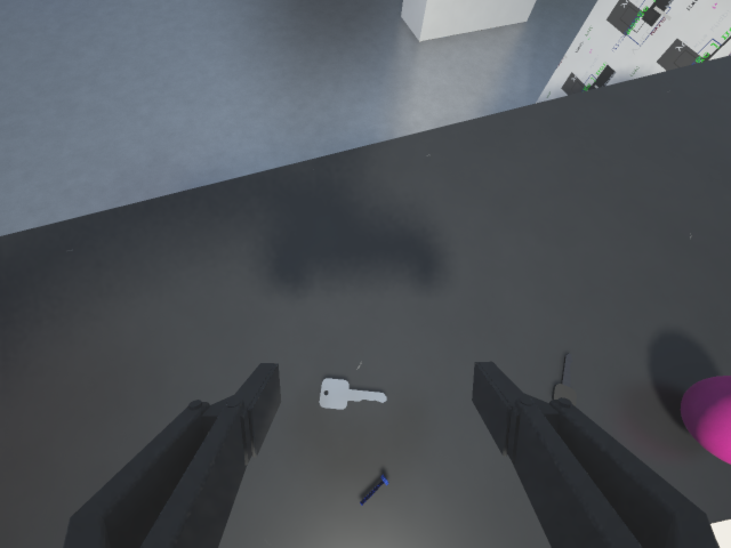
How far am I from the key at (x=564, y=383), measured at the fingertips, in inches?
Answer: 8.0 in
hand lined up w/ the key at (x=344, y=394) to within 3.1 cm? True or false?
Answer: false
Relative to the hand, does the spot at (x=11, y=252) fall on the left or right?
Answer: left
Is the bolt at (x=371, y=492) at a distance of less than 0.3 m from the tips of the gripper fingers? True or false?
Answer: true
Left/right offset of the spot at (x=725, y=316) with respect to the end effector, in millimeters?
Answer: 353 mm to the right
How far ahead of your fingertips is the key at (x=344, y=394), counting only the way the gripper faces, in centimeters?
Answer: 8.1 cm
